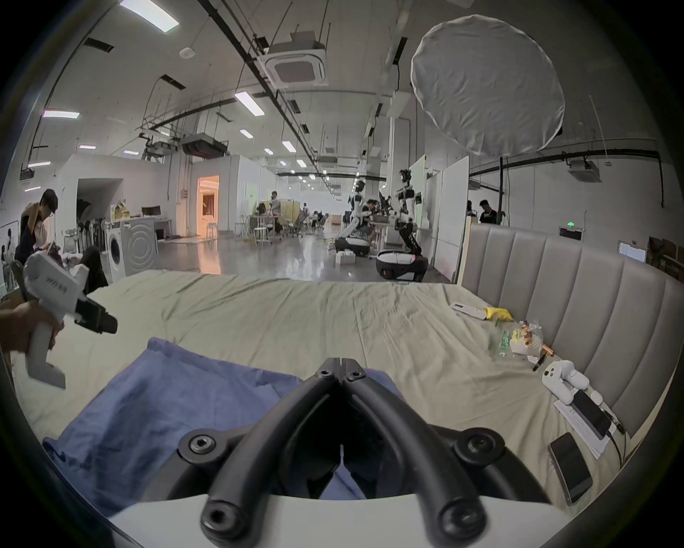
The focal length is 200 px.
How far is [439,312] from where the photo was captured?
2.235ft

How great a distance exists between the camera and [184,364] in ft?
1.063

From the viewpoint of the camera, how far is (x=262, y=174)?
655.3 cm

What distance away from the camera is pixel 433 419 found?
26.8 centimetres

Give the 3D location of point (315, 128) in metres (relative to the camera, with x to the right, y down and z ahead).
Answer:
(-1.015, -5.440, 6.280)

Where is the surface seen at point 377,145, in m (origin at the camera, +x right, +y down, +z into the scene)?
(1.261, -4.567, 6.172)

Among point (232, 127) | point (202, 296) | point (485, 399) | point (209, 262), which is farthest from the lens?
point (232, 127)

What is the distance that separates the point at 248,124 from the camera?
5323 millimetres

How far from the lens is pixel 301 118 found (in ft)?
18.939

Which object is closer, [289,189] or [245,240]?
[245,240]

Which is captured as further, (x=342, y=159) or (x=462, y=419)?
(x=342, y=159)

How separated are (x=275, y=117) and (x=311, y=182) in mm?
2723

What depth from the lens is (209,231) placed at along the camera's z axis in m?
5.823

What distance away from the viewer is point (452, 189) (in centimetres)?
252.1

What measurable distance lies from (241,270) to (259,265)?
0.377m

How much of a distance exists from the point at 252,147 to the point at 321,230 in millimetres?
4279

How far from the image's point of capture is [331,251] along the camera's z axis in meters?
4.485

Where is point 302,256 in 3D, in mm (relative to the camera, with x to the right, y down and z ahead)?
(-796, -354, 3971)

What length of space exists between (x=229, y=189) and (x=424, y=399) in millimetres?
7507

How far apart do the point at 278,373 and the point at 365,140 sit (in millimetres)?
8025

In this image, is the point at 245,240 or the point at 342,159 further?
the point at 342,159

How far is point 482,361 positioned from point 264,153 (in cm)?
841.8

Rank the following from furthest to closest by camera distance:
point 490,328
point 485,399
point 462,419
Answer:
1. point 490,328
2. point 485,399
3. point 462,419
